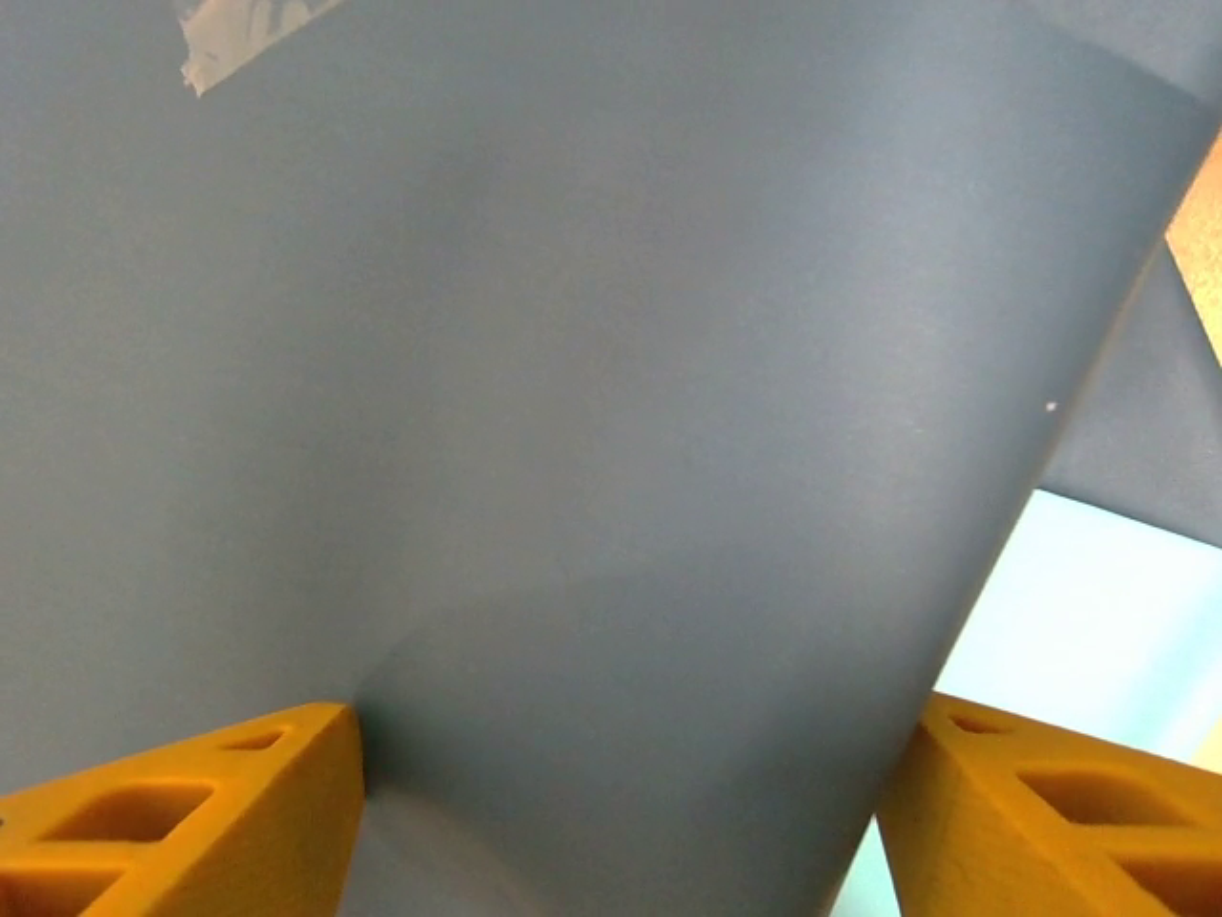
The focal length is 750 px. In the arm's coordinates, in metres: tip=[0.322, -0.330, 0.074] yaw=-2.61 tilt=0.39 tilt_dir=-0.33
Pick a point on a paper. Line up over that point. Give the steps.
Paper: pixel (573, 383)
Spot straight below the gripper: (609, 725)
Offset right in the picture ≈ -0.003 m
Offset up in the picture ≈ 0.042 m
Picture right, in the arm's axes = (cos(yaw), sin(yaw)) = (cos(-2.61), sin(-2.61)) = (-0.862, -0.507)
Picture up, in the arm's axes = (-sin(yaw), cos(yaw)) = (0.507, -0.862)
Move = offset right × picture right + offset up × picture up = -0.003 × (-0.862, -0.507) + 0.042 × (0.507, -0.862) = (0.024, -0.035) m
New position = tip + move = (0.322, -0.330) + (0.024, -0.035) = (0.346, -0.365) m
Distance to move = √(0.024² + (-0.035)²) = 0.042 m
Lined up before moving (within 0.02 m)? 0.042 ≥ 0.02, so no
